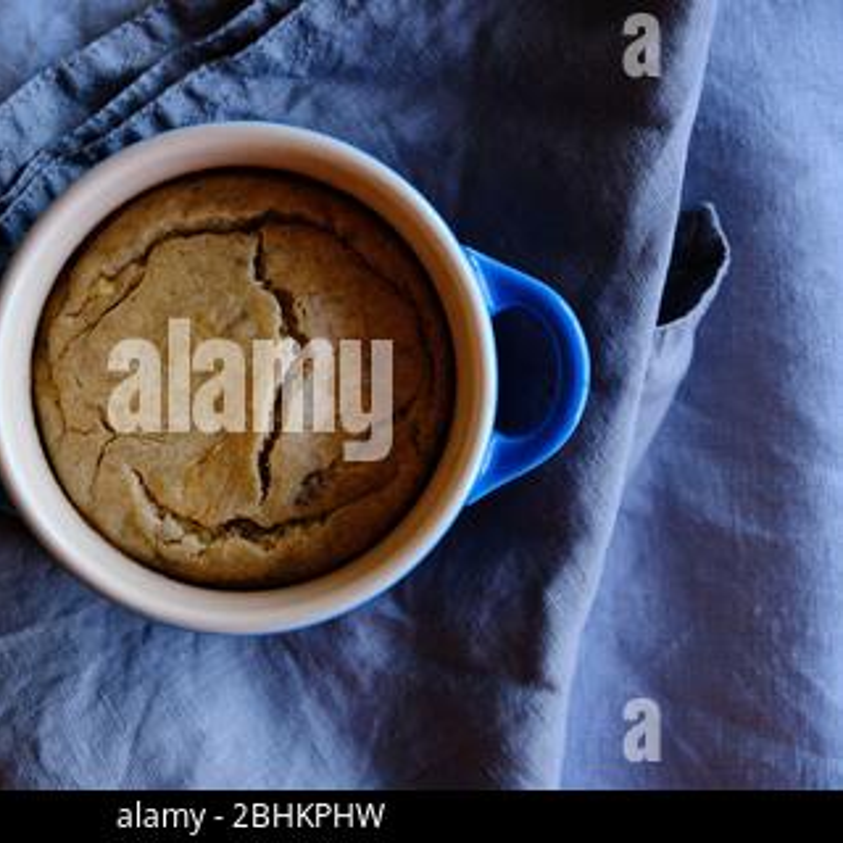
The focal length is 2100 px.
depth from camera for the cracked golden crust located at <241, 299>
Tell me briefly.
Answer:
Somewhere near 16.3 inches.
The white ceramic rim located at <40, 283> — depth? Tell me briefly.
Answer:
Roughly 16.3 inches.
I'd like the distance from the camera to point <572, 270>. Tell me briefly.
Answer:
Depth: 17.1 inches.
